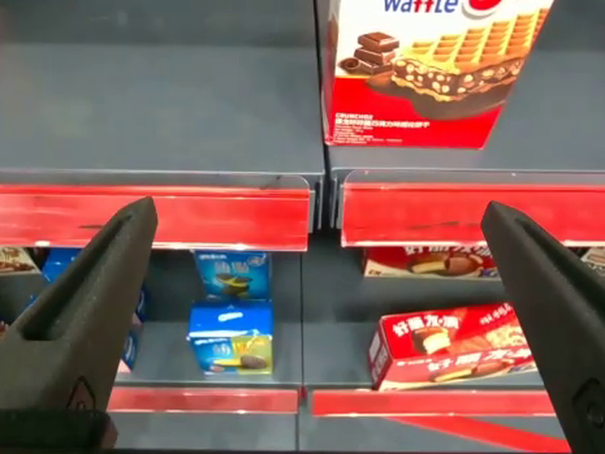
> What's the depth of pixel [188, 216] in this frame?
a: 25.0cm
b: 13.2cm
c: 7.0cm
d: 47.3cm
a
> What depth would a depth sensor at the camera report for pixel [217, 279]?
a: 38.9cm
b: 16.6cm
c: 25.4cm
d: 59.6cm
d
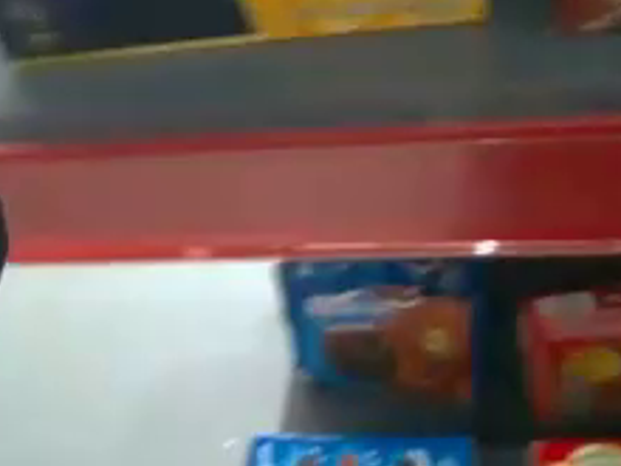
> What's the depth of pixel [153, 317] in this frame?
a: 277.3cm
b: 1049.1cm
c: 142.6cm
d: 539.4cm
c
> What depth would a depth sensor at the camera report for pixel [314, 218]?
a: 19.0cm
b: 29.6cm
b
